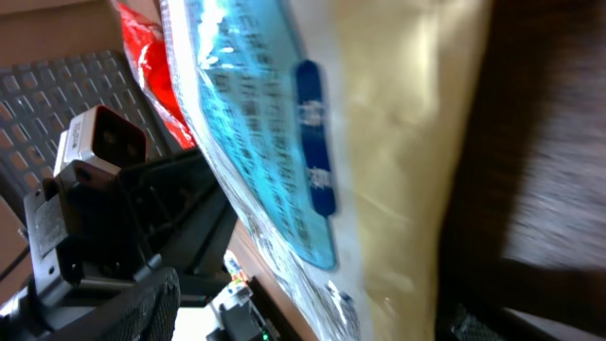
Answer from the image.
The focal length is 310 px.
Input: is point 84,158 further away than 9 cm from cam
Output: yes
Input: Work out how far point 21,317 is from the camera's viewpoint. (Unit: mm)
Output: roughly 142 mm
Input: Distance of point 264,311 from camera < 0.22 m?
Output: no
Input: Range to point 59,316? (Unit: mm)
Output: roughly 134 mm
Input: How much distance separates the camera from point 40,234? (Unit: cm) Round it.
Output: roughly 13 cm
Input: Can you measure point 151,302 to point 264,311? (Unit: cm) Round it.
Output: roughly 45 cm
